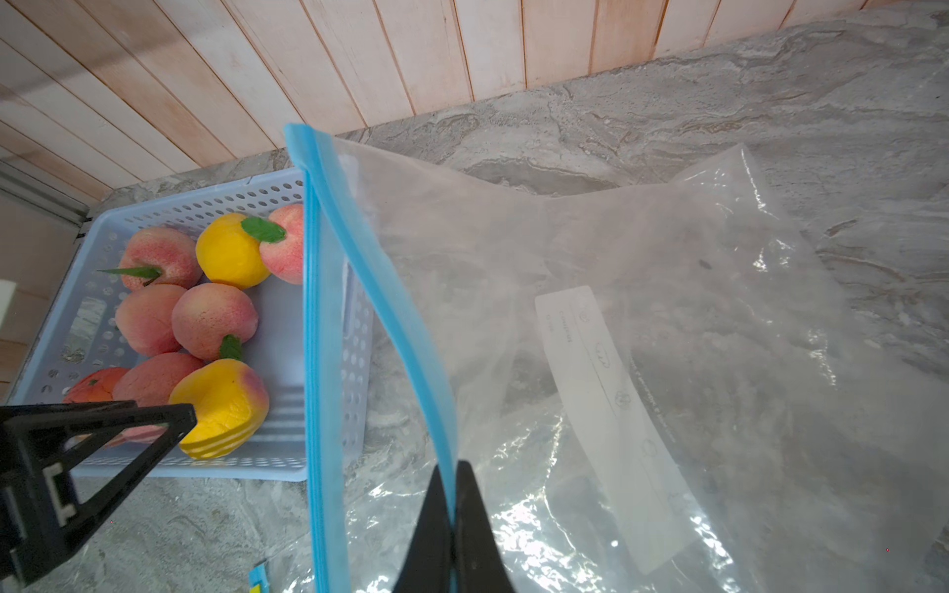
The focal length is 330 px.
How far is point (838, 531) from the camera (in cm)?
20.4
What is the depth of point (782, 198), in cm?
28.3
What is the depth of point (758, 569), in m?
0.207
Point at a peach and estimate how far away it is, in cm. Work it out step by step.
Position in the image: (215, 312)
Edge pixels: (193, 287), (224, 337)
Size in the image = sqrt((224 - 193)^2 + (337 - 287)^2) = 59 px
Actual size ≈ 5.4 cm
Distance = focal length * actual size / size in the image = 330 * 5.4 / 59 = 30.2 cm
